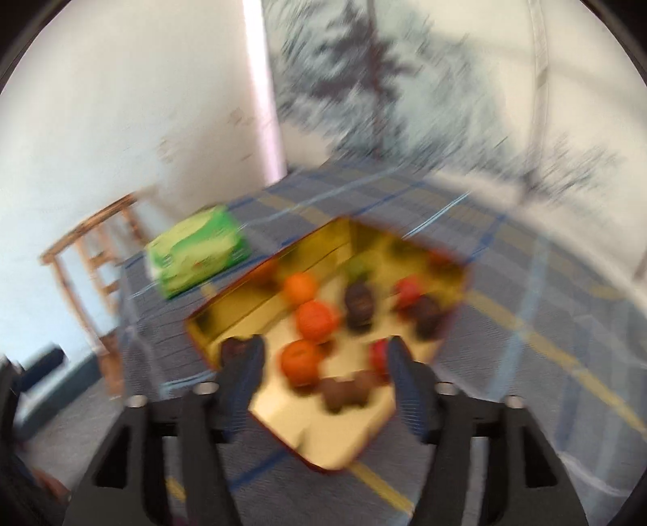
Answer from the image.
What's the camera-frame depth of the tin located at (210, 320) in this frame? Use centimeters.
22.2

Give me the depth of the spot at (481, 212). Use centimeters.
44.3

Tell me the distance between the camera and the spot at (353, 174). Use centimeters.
61.0

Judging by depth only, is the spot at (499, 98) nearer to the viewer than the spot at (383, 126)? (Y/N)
Y.

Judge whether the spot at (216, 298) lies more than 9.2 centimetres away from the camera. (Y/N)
Y.

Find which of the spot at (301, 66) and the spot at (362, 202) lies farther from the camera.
spot at (301, 66)

